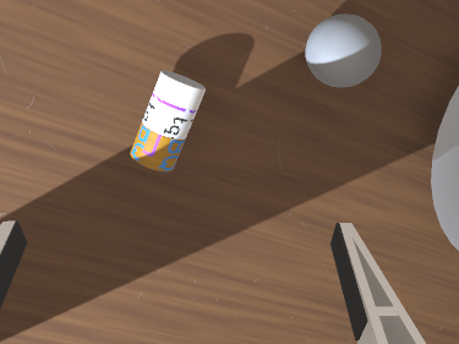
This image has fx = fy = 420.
Would you say the ball at pixel [343, 50] is less than 0.3 m from the gripper's fingertips?
yes
What is the forward (approach-axis) distance from the jaw tips to the battery at pixel [167, 121]?
Something like 0.09 m.
gripper to the battery at pixel [167, 121]: go left or go right?
Easy: left.
In this image, how far are the gripper's fingertips from point [213, 235]?
Looks like 0.15 m.
How far apart are the jaw tips and point [55, 236]?
Roughly 0.16 m.
